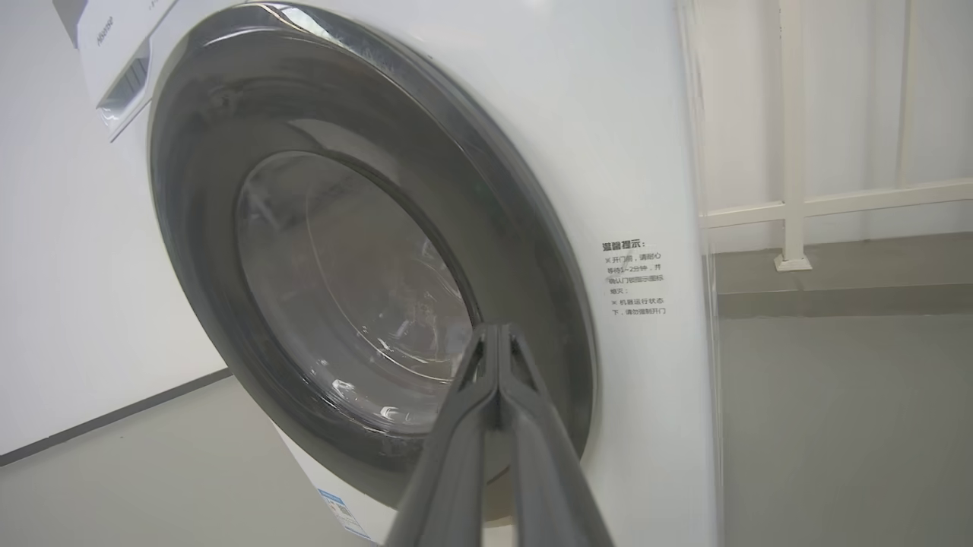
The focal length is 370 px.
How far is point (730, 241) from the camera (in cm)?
107.0
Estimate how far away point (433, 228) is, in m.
0.242
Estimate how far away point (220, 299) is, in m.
0.434
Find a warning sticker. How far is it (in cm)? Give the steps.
Position in the image: (633, 268)
Endpoints: (630, 239), (638, 316)
Apparent size = √((638 - 630)² + (316 - 239)²) = 77 px
True size ≈ 4.6 cm
Distance from the camera = focal length × true size / apparent size = 370 × 4.6 / 77 = 22.1 cm
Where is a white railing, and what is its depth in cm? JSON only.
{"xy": [799, 207], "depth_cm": 88.6}
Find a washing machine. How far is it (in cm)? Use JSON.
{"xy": [410, 158], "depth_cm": 22.1}
